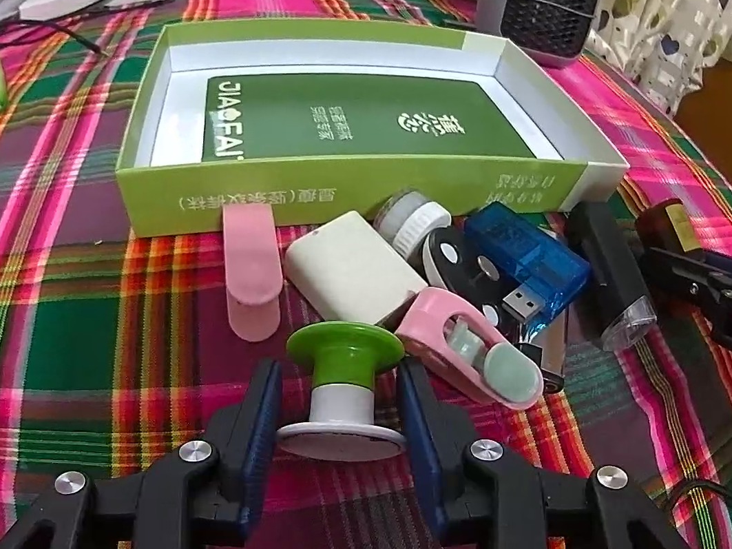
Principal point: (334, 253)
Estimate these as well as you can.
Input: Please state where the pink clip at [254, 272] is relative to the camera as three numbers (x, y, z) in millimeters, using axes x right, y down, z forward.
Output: (-25, 4, 129)
